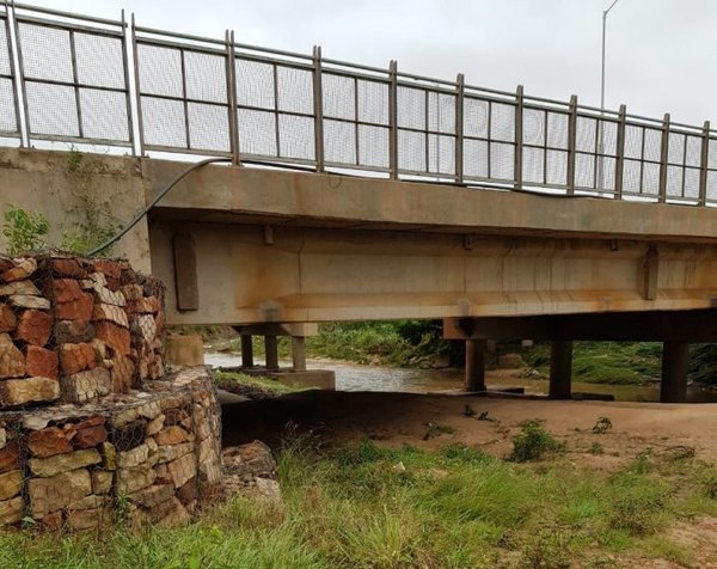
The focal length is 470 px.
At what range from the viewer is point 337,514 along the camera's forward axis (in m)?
3.66

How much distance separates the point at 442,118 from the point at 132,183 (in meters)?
4.80

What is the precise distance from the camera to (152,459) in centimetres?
306

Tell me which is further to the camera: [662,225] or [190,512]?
[662,225]

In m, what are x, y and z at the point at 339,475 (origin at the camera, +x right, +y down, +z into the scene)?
(-0.21, 2.18, 5.37)

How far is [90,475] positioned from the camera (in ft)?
9.02

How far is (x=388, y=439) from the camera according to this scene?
7.94 m

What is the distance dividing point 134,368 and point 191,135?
328 cm

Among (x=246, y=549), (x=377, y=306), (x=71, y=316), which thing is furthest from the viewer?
(x=377, y=306)

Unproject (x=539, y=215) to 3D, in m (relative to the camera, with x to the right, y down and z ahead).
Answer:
(3.05, -1.16, 7.91)

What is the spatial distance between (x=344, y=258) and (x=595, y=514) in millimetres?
4626

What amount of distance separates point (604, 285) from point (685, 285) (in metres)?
2.80

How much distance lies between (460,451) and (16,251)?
5905 millimetres

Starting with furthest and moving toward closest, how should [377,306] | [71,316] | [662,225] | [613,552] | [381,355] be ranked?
[381,355] → [662,225] → [377,306] → [613,552] → [71,316]

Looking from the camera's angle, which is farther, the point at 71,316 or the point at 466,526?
the point at 466,526

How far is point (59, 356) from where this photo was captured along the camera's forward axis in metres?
2.96

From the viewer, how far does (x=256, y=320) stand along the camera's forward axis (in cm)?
664

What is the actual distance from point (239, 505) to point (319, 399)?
26.0 ft

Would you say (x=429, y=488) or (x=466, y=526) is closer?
(x=466, y=526)

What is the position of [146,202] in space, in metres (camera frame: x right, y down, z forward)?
(-2.39, -0.92, 5.29)

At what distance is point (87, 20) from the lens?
16.8 ft

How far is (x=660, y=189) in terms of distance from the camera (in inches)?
389

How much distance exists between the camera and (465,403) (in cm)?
1081
